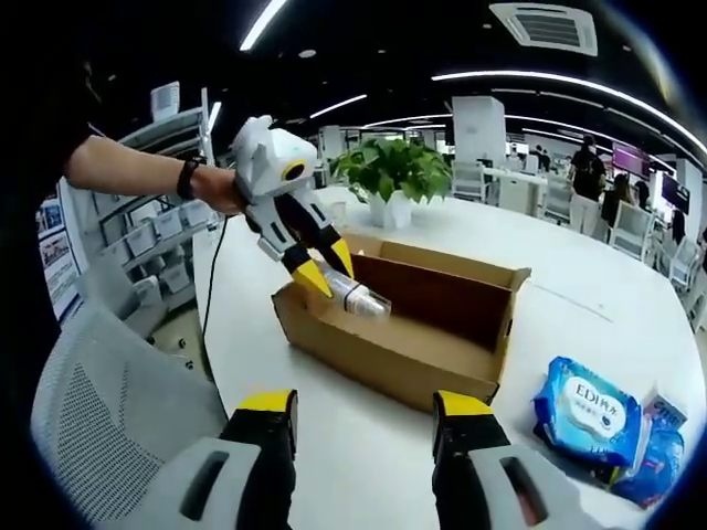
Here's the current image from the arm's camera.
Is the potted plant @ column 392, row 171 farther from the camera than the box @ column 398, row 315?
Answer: Yes
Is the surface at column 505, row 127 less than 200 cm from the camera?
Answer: No
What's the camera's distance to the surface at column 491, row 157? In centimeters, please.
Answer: 410.9 cm
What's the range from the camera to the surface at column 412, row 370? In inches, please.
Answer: 8.0 in
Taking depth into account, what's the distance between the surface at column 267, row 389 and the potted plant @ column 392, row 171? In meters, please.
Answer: 0.618 m
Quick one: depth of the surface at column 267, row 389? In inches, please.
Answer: 10.6 in
